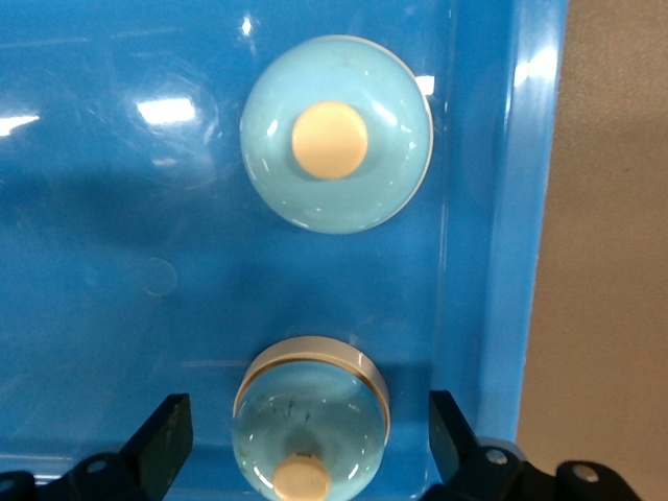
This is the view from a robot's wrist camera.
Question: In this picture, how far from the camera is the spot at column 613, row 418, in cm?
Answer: ~17.0 cm

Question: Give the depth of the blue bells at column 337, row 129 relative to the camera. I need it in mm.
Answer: ~104 mm

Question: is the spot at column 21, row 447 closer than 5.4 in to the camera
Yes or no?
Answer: no

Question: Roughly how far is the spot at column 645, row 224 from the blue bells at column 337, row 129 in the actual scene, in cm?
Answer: ~12.5 cm

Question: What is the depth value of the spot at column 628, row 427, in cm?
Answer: ~17.0 cm

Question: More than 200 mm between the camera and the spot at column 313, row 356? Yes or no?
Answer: no

